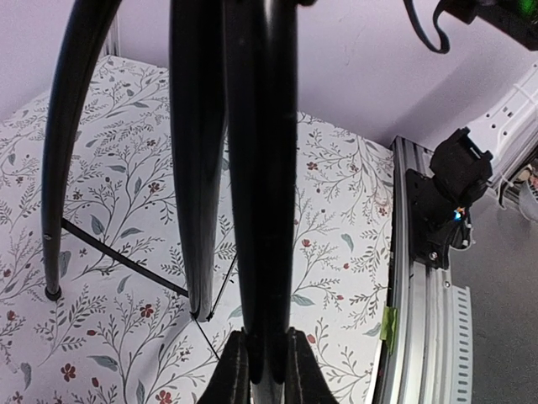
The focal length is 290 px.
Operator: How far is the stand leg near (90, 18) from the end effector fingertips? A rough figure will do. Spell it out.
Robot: One hundred sixteen millimetres
